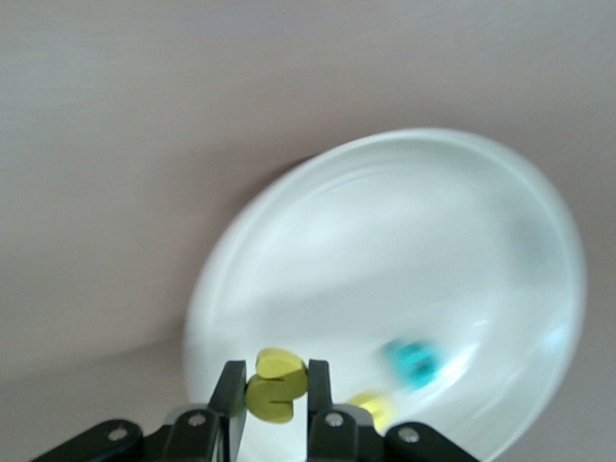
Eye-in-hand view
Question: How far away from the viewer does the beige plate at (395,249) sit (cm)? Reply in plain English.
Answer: The distance from the camera to the beige plate at (395,249) is 22.5 centimeters.

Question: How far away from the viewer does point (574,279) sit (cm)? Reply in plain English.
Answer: The distance from the camera to point (574,279) is 22.6 centimeters.

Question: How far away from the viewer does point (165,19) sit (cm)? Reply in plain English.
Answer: The distance from the camera to point (165,19) is 18.5 centimeters.

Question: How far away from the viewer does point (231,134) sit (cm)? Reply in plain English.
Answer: The distance from the camera to point (231,134) is 20.1 centimeters.

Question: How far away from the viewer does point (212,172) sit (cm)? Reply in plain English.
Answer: The distance from the camera to point (212,172) is 20.3 centimeters.

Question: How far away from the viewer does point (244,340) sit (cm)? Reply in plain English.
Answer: The distance from the camera to point (244,340) is 21.4 centimeters.

